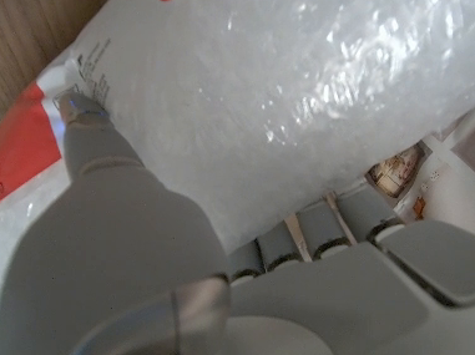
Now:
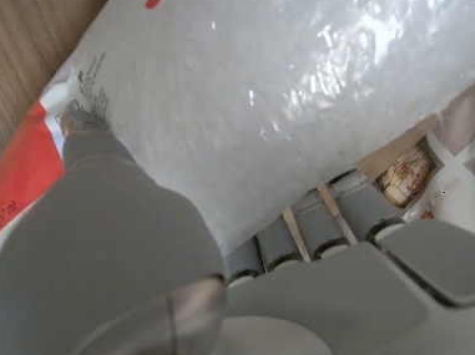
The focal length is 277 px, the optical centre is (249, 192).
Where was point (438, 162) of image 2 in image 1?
[426, 149]
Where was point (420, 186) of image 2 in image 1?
[411, 174]
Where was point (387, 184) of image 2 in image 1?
[379, 175]
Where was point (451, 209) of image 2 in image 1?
[442, 194]
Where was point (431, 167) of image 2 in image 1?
[420, 154]
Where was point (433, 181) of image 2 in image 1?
[422, 168]
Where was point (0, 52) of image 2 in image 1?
[4, 46]
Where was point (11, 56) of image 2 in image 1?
[15, 50]
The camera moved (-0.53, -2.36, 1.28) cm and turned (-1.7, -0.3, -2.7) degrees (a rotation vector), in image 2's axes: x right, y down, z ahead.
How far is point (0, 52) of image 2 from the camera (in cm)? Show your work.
Match in image 1: (4, 46)
Lens distortion: small, but non-square pixels can throw off triangulation
Depth ≈ 17.1 cm
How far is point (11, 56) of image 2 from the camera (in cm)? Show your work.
Match in image 1: (15, 50)
Lens distortion: small, but non-square pixels can throw off triangulation
Depth ≈ 17.4 cm
